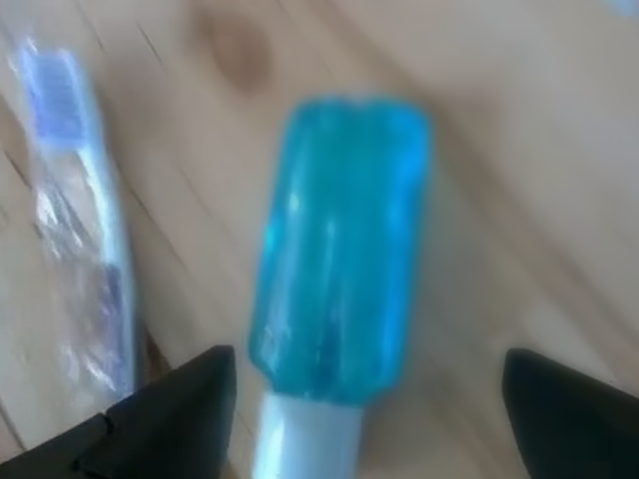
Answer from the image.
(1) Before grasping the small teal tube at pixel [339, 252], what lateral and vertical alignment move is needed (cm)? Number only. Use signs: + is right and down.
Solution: -0.7, -2.4
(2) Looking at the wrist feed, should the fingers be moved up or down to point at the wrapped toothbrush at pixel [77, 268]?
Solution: up
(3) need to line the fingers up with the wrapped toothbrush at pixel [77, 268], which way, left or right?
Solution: left
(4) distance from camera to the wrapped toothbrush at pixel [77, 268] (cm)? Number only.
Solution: 14.7
